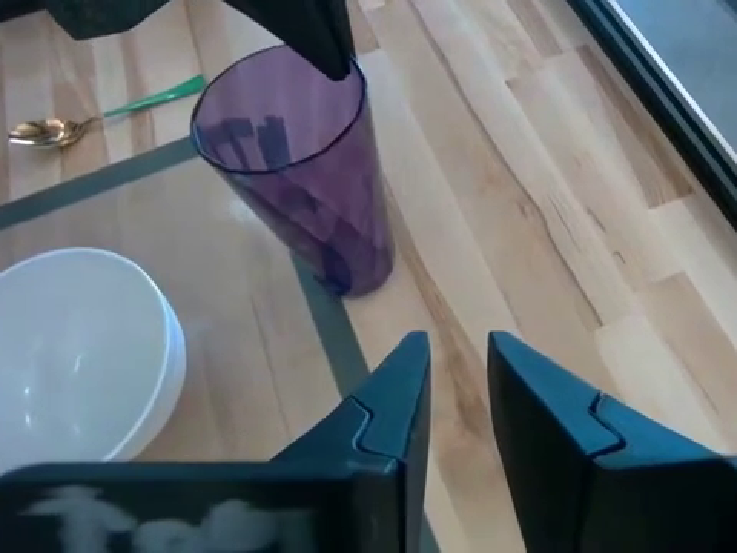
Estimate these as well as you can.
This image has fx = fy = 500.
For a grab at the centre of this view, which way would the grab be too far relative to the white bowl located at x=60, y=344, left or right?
right
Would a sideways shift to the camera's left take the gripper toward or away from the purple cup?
toward
